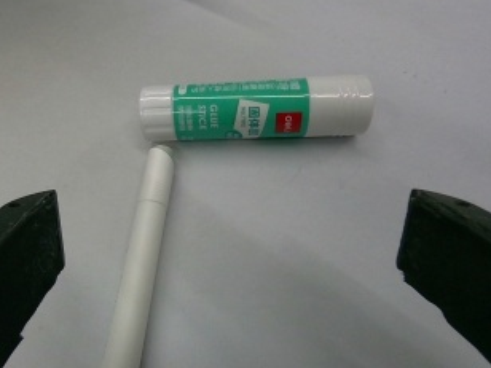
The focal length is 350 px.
> How long would the glue stick @ (311, 107) be if I held it up to a ruler?
A: 3.8 inches B: 2.3 inches
A: 3.8 inches
> What's the actual width across the glue stick @ (311, 107)?
0.9 inches
> what is distance of the slim white marker @ (134, 293) to the camera
A: 2.8 inches B: 4.9 inches C: 1.6 inches D: 0.9 inches
B: 4.9 inches
